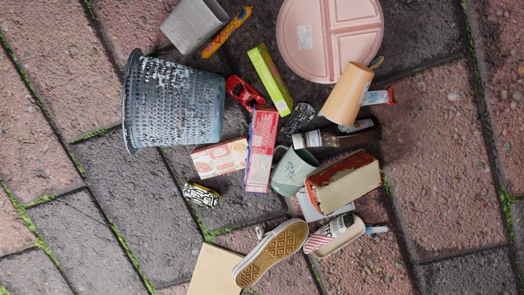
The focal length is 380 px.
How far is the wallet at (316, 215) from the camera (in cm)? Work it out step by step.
Edges: (303, 216), (353, 202)
Physical size ≈ 13.0 cm
Size in the image = √((353 − 303)² + (216 − 202)²) = 52 px
Distance from the camera = focal length × physical size / size in the image = 380 × 13.0 / 52 = 95.0 cm
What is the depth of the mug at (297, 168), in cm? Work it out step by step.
Edges: (291, 145), (291, 196)
Physical size ≈ 12.3 cm
Size in the image = 196 − 145 = 51 px
Distance from the camera = focal length × physical size / size in the image = 380 × 12.3 / 51 = 91.6 cm
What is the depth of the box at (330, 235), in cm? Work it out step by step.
Edges: (305, 253), (360, 218)
Physical size ≈ 16.8 cm
Size in the image = √((360 − 305)² + (253 − 218)²) = 65 px
Distance from the camera = focal length × physical size / size in the image = 380 × 16.8 / 65 = 98.2 cm
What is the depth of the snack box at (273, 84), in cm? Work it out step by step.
Edges: (255, 47), (289, 114)
Physical size ≈ 16.5 cm
Size in the image = √((289 − 255)² + (114 − 47)²) = 75 px
Distance from the camera = focal length × physical size / size in the image = 380 × 16.5 / 75 = 83.6 cm
